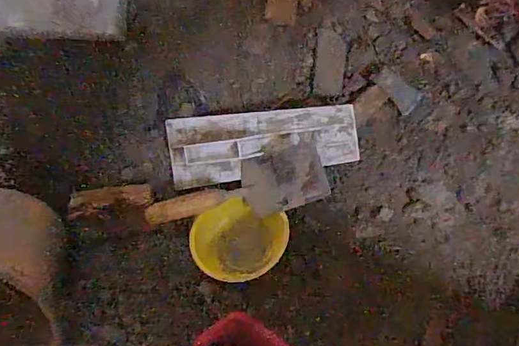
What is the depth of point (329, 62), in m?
0.693
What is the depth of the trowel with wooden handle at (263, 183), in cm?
66.6
